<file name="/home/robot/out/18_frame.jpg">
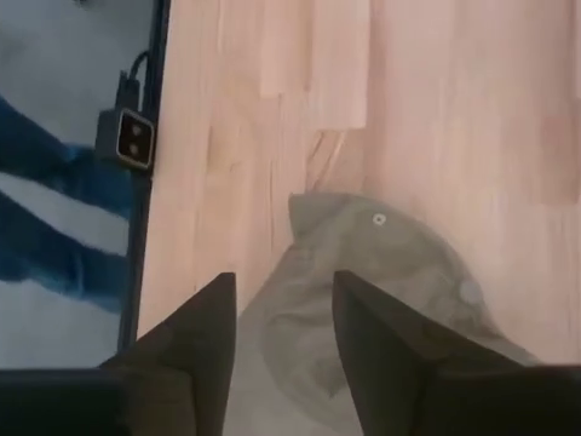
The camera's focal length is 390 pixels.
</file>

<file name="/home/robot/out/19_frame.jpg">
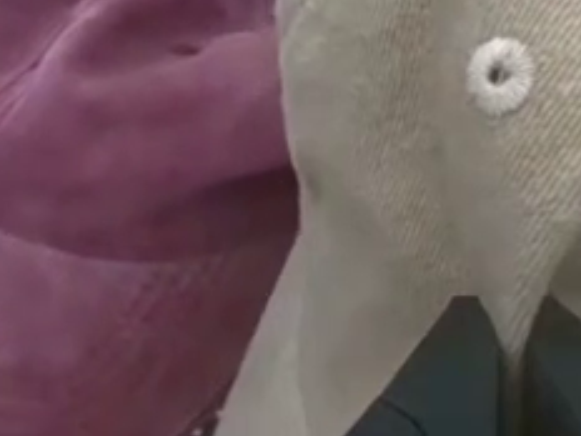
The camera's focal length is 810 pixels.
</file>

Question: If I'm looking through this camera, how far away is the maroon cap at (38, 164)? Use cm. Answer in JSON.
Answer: {"result_cm": 21.5}

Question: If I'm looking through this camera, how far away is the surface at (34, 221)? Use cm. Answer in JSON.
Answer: {"result_cm": 22.3}

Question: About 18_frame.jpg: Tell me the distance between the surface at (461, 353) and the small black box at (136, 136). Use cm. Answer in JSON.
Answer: {"result_cm": 33.5}

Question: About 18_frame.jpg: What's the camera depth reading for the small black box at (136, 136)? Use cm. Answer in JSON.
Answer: {"result_cm": 34.1}

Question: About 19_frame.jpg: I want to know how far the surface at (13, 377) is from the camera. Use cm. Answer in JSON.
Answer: {"result_cm": 22.6}

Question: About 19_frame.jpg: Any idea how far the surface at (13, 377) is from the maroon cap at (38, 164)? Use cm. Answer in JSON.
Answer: {"result_cm": 5.6}

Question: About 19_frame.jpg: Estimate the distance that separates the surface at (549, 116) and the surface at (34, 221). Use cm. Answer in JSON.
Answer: {"result_cm": 16.1}

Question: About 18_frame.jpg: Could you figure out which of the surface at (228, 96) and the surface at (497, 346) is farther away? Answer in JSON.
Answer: {"result": "surface at (228, 96)"}

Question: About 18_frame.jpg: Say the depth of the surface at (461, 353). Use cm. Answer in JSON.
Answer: {"result_cm": 6.6}

